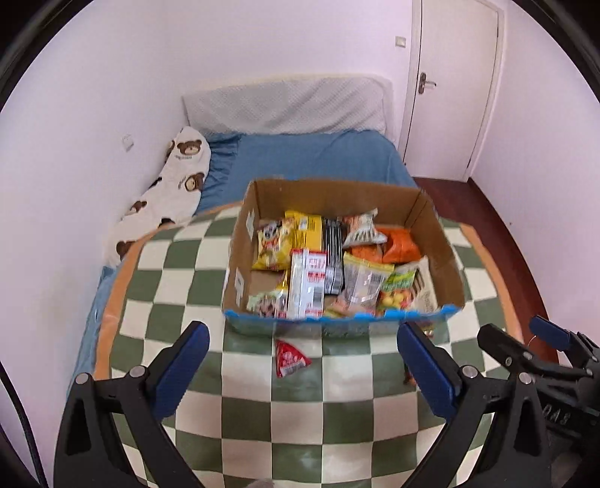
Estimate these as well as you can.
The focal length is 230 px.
### Work out how far the green-and-white checkered table located at (x=300, y=420) is from the camera's viewpoint. Report lengths in cm.
From the viewpoint of this photo, the green-and-white checkered table located at (x=300, y=420) is 27.3 cm away.

### So how far away from us is the bear-print pillow located at (x=168, y=195) in this picture in cm?
The estimated depth of the bear-print pillow located at (x=168, y=195) from the camera is 101.2 cm.

### Of the cardboard box located at (x=442, y=240) and the white door located at (x=453, y=83), which sits deeper in the scene?
Of the cardboard box located at (x=442, y=240) and the white door located at (x=453, y=83), the one farther from the camera is the white door.

